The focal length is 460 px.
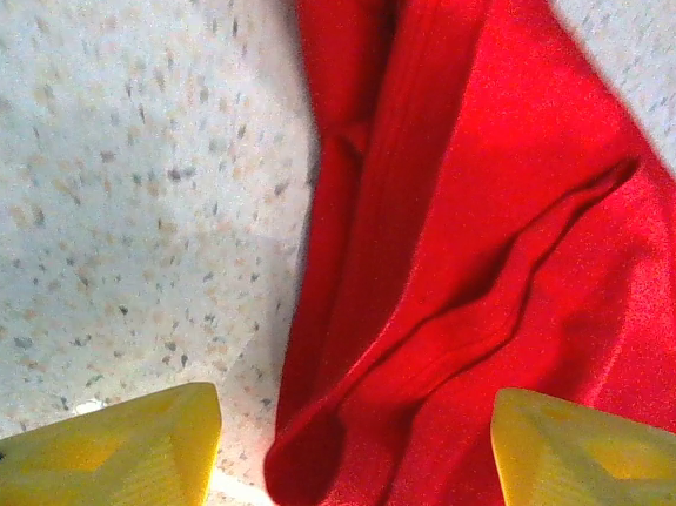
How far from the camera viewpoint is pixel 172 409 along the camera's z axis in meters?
0.079

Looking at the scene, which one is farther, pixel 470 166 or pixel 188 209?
pixel 470 166

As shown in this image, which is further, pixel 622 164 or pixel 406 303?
pixel 622 164

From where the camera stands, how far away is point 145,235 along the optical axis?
0.367 feet

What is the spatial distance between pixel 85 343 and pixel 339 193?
7.4cm

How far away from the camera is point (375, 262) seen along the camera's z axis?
0.125 meters

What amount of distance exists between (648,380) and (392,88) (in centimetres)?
18.8

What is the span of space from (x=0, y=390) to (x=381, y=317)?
91 mm

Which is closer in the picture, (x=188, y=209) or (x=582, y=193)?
(x=188, y=209)

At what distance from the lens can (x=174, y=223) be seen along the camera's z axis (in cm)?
11.4

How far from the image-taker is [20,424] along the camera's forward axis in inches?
4.23

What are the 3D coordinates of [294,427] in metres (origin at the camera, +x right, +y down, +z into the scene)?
(-0.012, 0.050, 0.131)

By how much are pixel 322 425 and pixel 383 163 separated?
0.080 meters

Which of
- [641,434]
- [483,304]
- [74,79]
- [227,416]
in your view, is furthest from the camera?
[483,304]

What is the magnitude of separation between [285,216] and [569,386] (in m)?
0.131

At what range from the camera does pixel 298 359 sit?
0.134 metres

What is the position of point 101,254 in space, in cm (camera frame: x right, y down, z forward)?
(-5.6, 0.0, 10.8)

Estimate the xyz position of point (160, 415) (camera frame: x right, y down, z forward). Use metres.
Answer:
(-0.030, 0.027, 0.077)

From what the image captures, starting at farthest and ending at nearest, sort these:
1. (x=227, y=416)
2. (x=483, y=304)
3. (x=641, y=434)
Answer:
(x=483, y=304) > (x=227, y=416) > (x=641, y=434)

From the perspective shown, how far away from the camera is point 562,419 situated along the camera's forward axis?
74 millimetres

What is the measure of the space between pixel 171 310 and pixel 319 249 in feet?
0.139

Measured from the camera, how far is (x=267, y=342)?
131mm

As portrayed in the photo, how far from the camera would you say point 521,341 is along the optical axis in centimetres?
16.8
